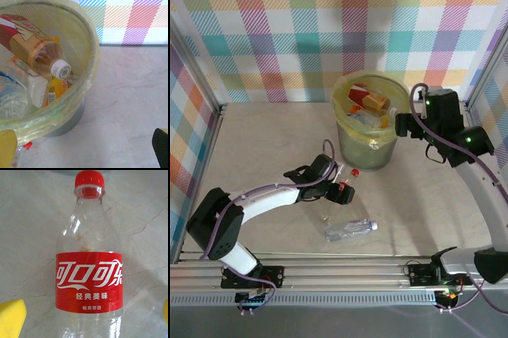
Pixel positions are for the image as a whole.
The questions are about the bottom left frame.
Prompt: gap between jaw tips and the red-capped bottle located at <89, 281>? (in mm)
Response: 17

